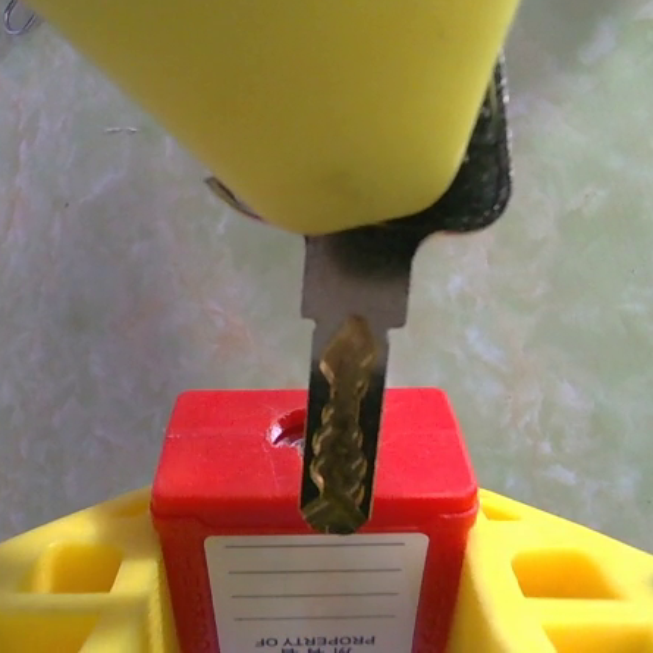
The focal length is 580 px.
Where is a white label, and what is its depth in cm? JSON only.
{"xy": [288, 593], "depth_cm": 7.2}
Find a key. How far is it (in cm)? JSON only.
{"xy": [357, 270], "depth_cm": 5.0}
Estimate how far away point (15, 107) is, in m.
0.427
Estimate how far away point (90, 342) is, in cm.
38.2
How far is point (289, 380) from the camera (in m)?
0.332
